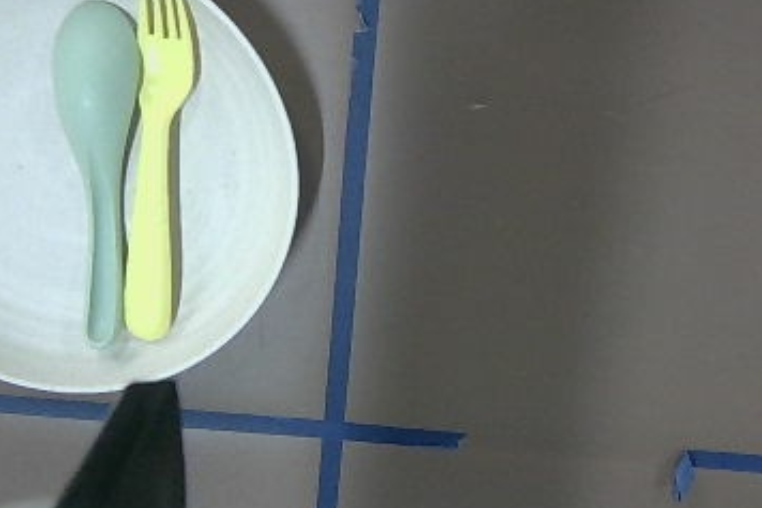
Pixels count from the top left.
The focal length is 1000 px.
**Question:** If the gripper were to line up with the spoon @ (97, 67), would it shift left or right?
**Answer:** left

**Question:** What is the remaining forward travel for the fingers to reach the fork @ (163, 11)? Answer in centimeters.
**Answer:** about 26.2 centimeters

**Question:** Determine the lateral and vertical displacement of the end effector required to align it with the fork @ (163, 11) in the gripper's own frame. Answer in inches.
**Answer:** left: 4.6 inches; up: 1.8 inches

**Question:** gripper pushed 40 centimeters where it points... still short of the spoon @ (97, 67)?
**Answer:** nope

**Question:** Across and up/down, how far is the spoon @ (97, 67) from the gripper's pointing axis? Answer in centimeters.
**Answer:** left: 14.4 centimeters; up: 2.3 centimeters

